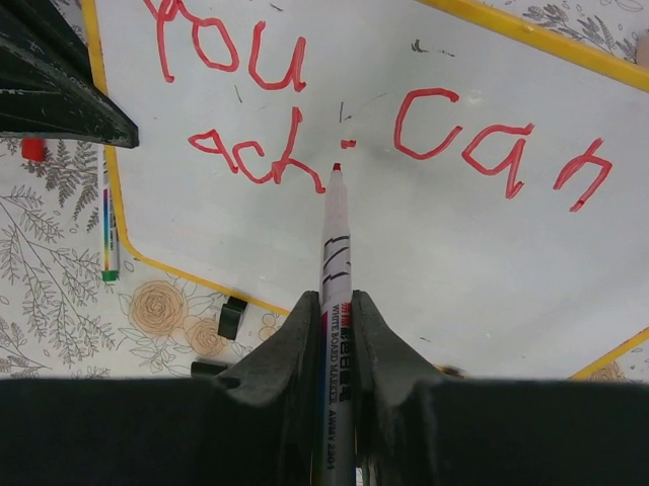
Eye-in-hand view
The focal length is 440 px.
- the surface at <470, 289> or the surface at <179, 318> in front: the surface at <470, 289>
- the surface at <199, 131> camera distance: 20.6 centimetres
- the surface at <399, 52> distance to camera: 16.0 centimetres
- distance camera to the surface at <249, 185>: 22.2 centimetres
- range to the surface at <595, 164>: 17.0 centimetres
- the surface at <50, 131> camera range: 21.3 centimetres
